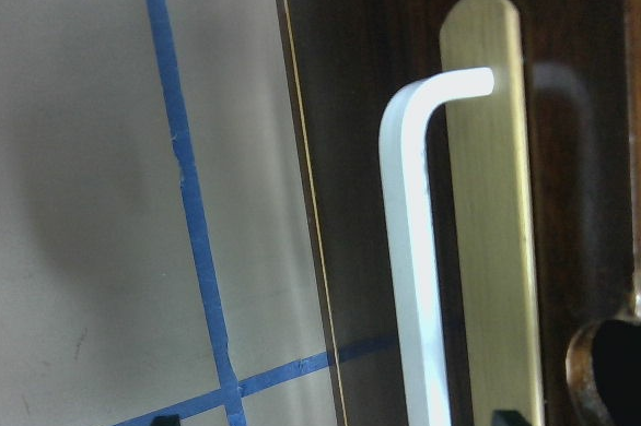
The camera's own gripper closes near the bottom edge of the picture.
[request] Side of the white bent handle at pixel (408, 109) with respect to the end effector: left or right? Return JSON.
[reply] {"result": "right"}
